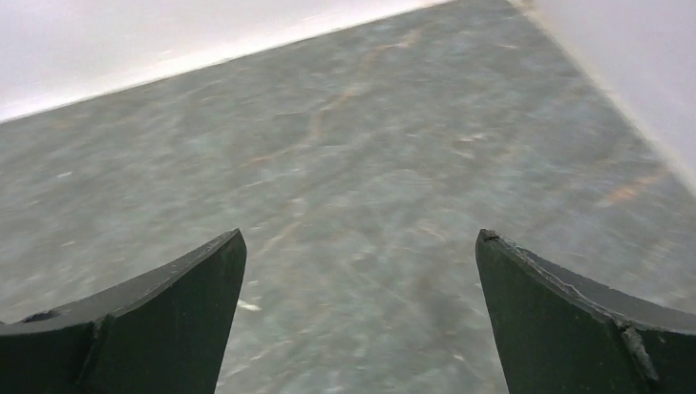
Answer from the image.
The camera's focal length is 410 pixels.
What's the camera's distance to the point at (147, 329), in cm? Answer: about 8.6 centimeters
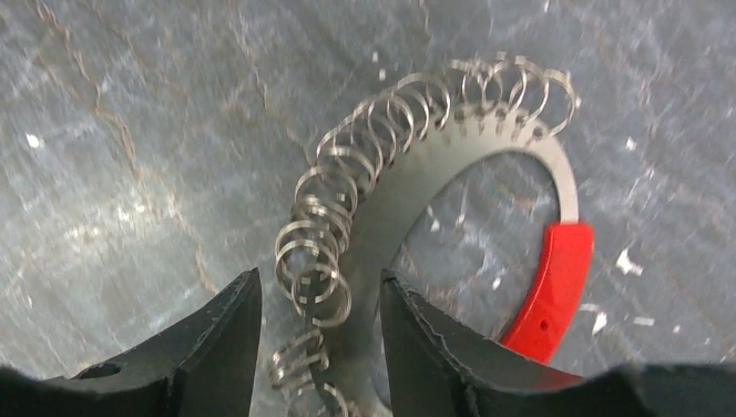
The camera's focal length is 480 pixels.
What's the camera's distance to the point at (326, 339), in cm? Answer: about 17.1 centimeters
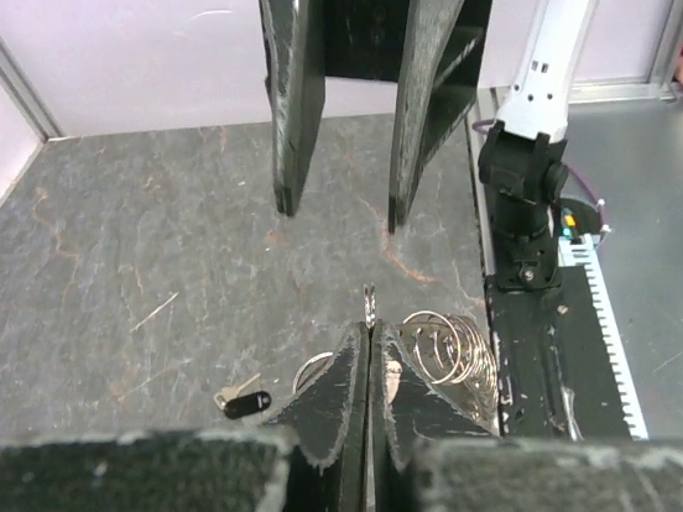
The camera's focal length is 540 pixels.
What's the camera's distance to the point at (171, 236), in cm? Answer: about 73.2 centimeters
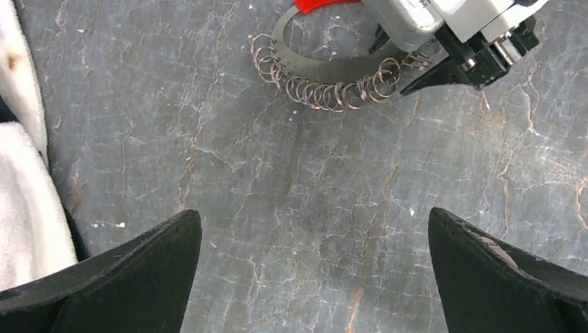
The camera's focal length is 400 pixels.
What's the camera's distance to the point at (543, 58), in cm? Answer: about 31.9 centimeters
